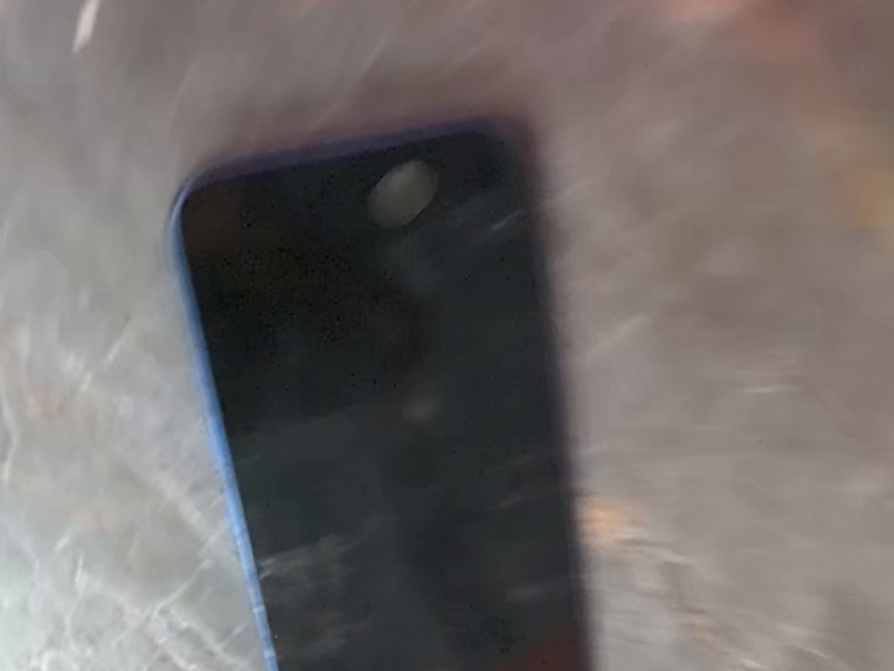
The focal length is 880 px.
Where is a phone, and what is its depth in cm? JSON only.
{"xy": [360, 258], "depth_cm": 16.9}
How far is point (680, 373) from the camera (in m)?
0.208
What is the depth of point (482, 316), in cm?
18.1
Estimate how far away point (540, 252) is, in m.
0.187
